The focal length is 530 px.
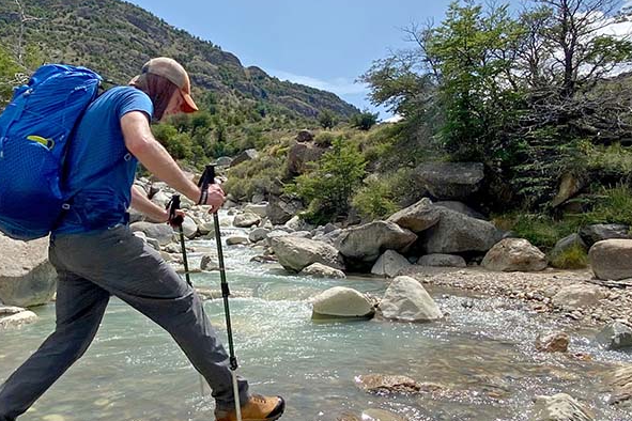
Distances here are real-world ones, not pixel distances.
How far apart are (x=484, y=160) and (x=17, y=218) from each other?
49.3ft

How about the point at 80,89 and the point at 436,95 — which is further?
the point at 436,95

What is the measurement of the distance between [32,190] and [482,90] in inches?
613

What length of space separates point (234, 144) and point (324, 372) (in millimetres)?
53882

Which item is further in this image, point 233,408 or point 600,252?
point 600,252

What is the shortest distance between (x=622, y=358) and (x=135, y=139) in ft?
18.1

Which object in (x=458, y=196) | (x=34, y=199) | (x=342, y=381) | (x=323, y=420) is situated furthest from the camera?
(x=458, y=196)

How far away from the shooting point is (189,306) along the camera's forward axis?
3051mm

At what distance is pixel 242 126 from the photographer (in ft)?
221

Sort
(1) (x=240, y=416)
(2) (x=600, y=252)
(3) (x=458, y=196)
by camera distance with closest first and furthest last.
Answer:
(1) (x=240, y=416) → (2) (x=600, y=252) → (3) (x=458, y=196)

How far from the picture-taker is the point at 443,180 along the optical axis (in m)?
15.8

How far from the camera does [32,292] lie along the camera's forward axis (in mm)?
8871

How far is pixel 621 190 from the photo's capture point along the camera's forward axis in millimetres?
12798

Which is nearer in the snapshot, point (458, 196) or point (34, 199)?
point (34, 199)

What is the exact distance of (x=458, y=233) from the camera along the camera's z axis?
1304cm

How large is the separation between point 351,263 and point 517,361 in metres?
7.84

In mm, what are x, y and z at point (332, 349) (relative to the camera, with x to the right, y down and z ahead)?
(188, 1606, 6066)

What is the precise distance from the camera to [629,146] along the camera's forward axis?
48.2 feet

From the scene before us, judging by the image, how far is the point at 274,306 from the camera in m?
8.71

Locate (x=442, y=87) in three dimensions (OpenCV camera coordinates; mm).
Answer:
(4162, -4062, 17344)

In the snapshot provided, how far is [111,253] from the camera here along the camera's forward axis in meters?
2.78

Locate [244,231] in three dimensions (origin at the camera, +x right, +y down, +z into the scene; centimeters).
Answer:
(-282, 83, 2091)

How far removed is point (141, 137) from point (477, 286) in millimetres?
8741
